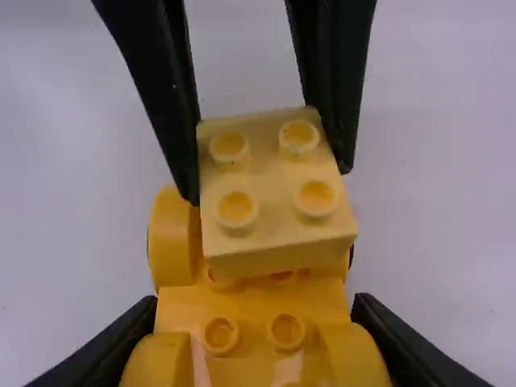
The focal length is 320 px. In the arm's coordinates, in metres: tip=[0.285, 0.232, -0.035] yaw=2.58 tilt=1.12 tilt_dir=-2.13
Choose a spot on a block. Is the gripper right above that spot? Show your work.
Block: pixel (274, 189)
Where the gripper would land: (261, 313)
Offset right in the image ≈ 0.003 m
Offset up in the image ≈ 0.014 m
Image right, in the arm's axes = (cos(yaw), sin(yaw)) = (cos(2.58), sin(2.58)) = (-0.846, 0.533)
Image up, in the arm's axes = (-sin(yaw), cos(yaw)) = (-0.533, -0.846)
Move = offset right × image right + offset up × image up = 0.003 × (-0.846, 0.533) + 0.014 × (-0.533, -0.846) = (-0.010, -0.010) m
Target = tip + move = (0.285, 0.232) + (-0.010, -0.010) = (0.275, 0.222) m
Distance to move = √((-0.010)² + (-0.010)²) = 0.014 m
Lined up (within 0.02 m)? 0.014 < 0.02, so yes
